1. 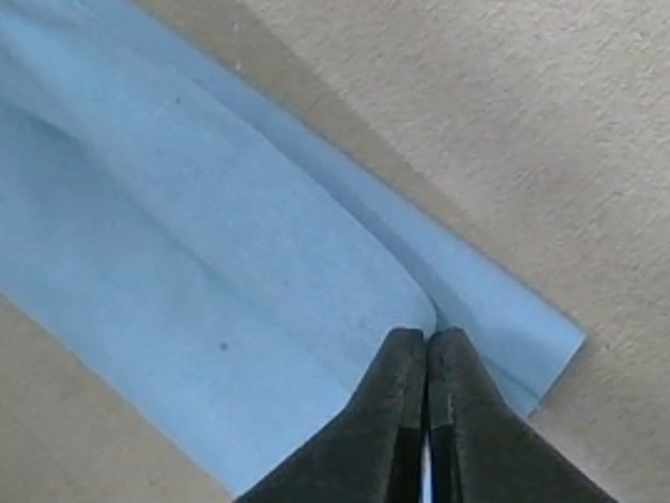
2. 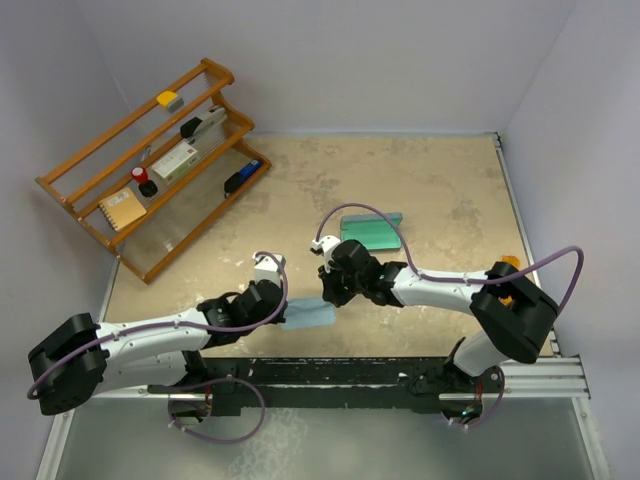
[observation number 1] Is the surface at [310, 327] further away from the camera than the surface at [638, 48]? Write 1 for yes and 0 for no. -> 1
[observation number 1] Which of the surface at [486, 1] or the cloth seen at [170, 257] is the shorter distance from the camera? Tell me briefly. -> Closer: the surface at [486, 1]
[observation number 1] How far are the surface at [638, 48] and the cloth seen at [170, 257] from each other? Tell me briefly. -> I get 3.7 inches.
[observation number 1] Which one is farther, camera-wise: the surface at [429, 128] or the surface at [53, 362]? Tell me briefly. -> The farther one is the surface at [53, 362].
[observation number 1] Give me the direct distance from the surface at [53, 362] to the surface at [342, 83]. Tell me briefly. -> Somewhere around 3.4 inches.
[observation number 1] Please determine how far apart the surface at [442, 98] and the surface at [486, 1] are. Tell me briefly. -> The distance is about 0.7 inches.
